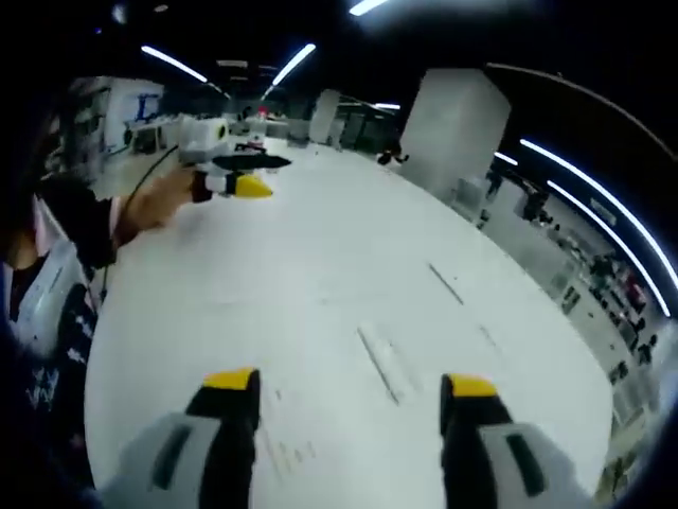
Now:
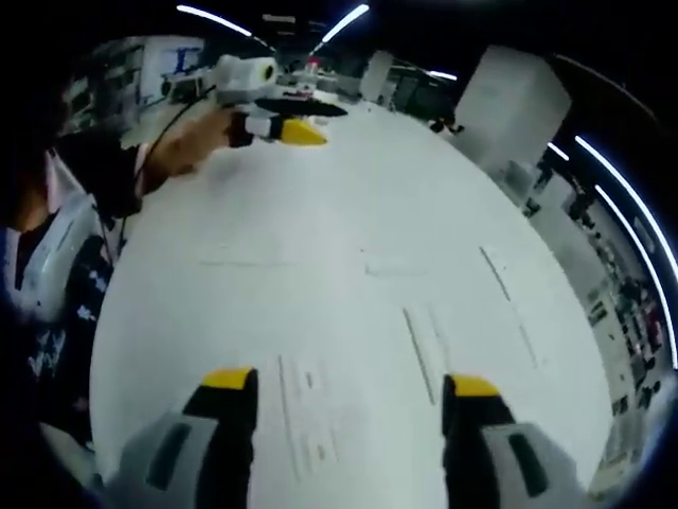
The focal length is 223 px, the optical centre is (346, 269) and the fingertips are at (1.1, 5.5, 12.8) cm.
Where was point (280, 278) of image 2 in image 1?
[244, 314]
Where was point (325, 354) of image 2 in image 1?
[290, 372]
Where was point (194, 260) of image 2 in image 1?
[170, 304]
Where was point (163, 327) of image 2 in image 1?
[147, 362]
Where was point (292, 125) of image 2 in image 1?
[244, 181]
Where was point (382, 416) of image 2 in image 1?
[350, 422]
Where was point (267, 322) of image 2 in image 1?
[237, 351]
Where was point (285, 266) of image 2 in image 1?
[248, 303]
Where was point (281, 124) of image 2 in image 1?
[234, 181]
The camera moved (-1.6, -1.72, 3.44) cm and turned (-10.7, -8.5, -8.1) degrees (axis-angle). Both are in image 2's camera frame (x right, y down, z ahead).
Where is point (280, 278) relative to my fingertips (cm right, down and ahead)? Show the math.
Same point in image 1: (244, 314)
Lens distortion: too large to triangulate
Depth ~ 21.2 cm
Right of the camera ~ -6.5 cm
Down from the camera ~ 0.9 cm
Offset = (right, down, depth) - fingertips = (-6.5, 0.9, 21.2) - (1.1, 5.5, 12.8) = (-7.6, -4.6, 8.4) cm
Would closing now pinch that exact spot? no
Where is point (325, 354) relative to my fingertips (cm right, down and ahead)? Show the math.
Same point in image 1: (290, 372)
Lens distortion: too large to triangulate
Depth ~ 17.8 cm
Right of the camera ~ -1.7 cm
Down from the camera ~ 7.2 cm
Offset = (right, down, depth) - fingertips = (-1.7, 7.2, 17.8) - (1.1, 5.5, 12.8) = (-2.8, 1.7, 5.0) cm
Would closing now pinch that exact spot? no
